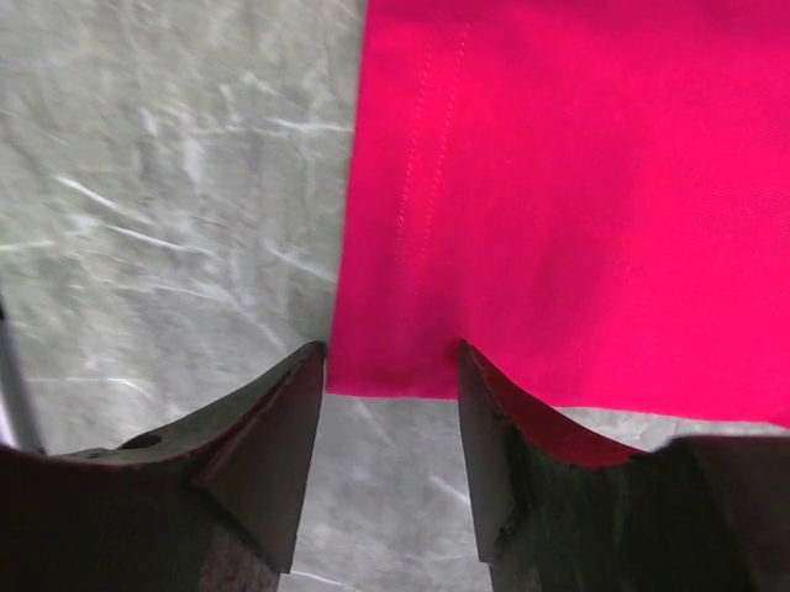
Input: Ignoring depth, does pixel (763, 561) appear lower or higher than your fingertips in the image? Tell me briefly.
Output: In the image, pixel (763, 561) appears lower than the fingertips.
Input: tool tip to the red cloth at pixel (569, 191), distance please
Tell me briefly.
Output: approx 2.8 in
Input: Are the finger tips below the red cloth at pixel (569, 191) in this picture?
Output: yes
